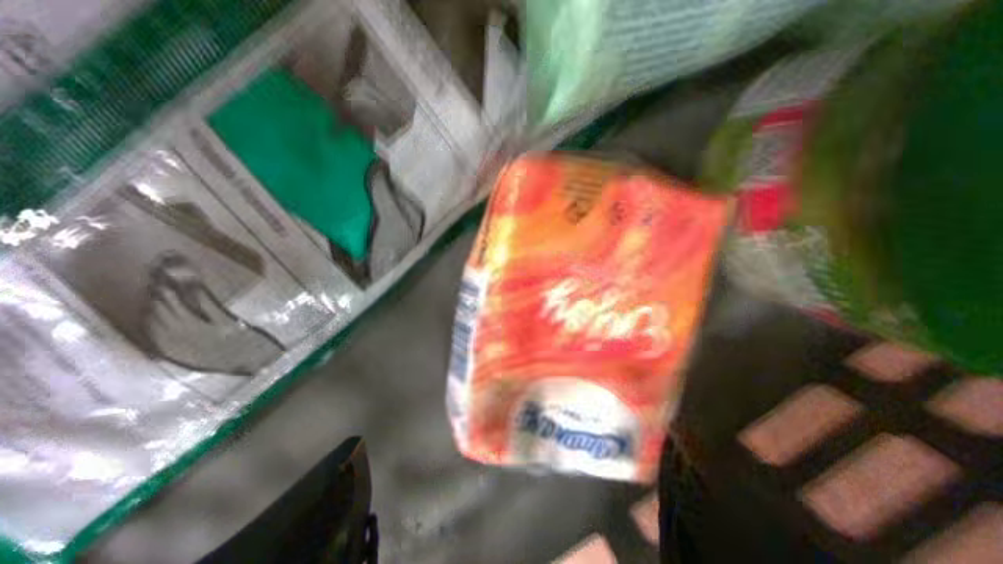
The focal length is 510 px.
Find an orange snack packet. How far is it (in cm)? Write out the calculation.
Position in the image: (586, 274)
Edge pixels: (536, 465), (618, 164)
Span in pixels = √((618 − 536)² + (465 − 164)²) = 312 px
Real span ≈ 7.3 cm
Distance = focal length × real span ÷ span in pixels = 510 × 7.3 ÷ 312 = 11.9 cm
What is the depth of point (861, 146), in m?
0.08
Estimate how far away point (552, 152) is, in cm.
11.7
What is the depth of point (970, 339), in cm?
7.6
